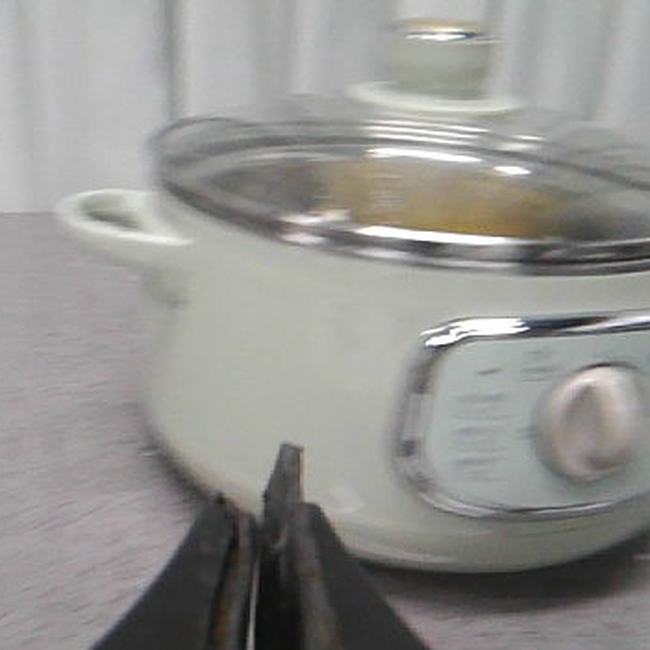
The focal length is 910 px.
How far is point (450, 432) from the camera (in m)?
0.298
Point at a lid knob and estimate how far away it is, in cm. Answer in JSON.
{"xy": [437, 56], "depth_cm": 35.3}
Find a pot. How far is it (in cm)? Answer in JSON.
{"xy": [437, 284], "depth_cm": 28.7}
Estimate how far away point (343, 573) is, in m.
0.101
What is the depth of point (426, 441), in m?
0.301
